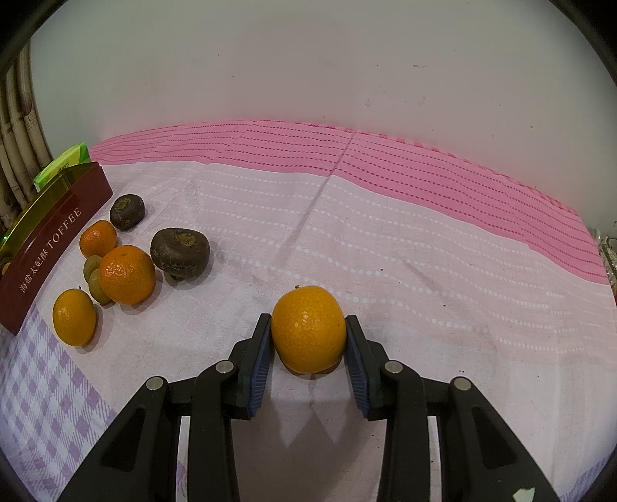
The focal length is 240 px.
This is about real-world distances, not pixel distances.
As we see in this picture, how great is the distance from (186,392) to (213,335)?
56 mm

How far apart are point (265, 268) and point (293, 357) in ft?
0.227

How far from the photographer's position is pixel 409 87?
234 mm

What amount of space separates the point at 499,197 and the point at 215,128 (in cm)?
42.7

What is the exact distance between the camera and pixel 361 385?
76 mm

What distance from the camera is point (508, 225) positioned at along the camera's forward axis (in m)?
0.190

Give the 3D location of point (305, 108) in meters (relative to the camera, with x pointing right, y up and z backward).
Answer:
(-0.003, 0.228, -0.301)

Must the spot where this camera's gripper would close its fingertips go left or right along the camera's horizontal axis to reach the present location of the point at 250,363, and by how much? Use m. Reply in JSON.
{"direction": "left", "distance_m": 0.022}

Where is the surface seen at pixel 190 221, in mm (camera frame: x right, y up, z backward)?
(-98, 34, -181)

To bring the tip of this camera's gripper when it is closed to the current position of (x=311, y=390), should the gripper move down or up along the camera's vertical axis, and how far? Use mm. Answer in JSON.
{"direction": "down", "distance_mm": 27}

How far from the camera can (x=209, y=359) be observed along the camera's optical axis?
0.113 meters

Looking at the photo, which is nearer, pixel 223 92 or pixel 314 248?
pixel 314 248

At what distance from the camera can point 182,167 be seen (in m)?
0.246

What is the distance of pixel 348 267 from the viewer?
15.2 centimetres

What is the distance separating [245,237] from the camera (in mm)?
169

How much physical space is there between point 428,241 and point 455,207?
0.074 metres

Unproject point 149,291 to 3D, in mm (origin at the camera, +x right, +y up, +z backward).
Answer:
(-101, -19, -127)

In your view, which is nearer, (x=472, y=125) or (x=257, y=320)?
(x=257, y=320)

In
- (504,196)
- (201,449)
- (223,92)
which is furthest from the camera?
(223,92)

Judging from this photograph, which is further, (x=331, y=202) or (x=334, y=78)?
(x=334, y=78)

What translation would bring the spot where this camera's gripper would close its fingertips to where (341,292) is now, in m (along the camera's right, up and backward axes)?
(0.019, 0.018, -0.010)

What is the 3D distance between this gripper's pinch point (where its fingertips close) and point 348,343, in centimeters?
3.2

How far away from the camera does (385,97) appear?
257 millimetres

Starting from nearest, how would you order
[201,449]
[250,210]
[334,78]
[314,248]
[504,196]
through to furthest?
[201,449]
[314,248]
[250,210]
[504,196]
[334,78]

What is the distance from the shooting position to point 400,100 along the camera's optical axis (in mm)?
252

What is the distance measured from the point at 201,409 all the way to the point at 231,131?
355mm

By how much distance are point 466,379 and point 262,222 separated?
0.540ft
